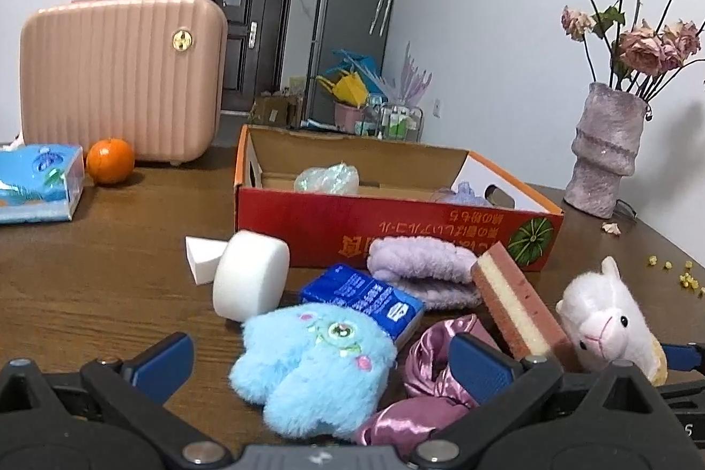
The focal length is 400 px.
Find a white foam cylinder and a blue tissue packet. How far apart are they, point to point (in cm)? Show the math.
White foam cylinder: pixel (252, 269), depth ≈ 23.8 cm
Blue tissue packet: pixel (395, 310), depth ≈ 26.3 cm
Difference across the image ≈ 9.6 cm
Depth difference = 26.3 - 23.8 = 2.5 cm
Straight-line distance = √(difference across the image² + depth difference²) = √(9.6² + 2.5²) = 9.9 cm
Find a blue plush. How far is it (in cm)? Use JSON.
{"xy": [318, 364], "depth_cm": 19.8}
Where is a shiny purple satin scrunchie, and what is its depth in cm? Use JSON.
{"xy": [437, 400], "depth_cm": 16.5}
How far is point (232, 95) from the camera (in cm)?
456.8
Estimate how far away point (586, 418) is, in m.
0.060
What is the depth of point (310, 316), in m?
0.228
